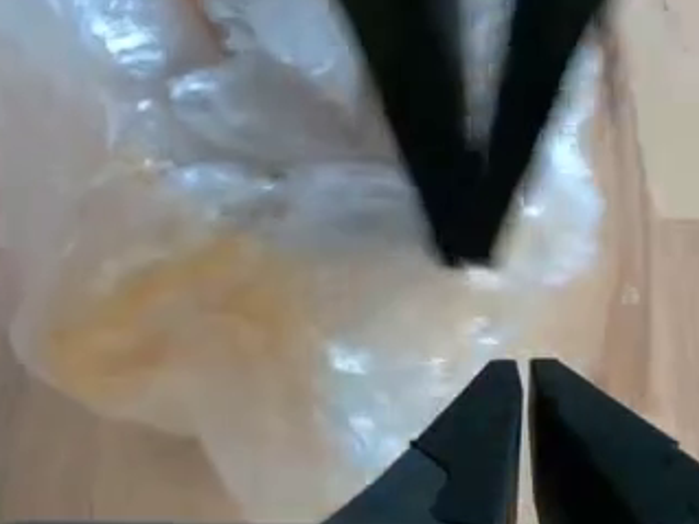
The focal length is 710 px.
Estimate the camera's range to the gathered bubble wrap at x=413, y=340. I need it in m.
0.219 m

I want to know how far the spot at x=397, y=84 is from the camera. I need it in m.
0.106 m

Find the depth of the spot at x=18, y=516. I need it in m.
0.199 m

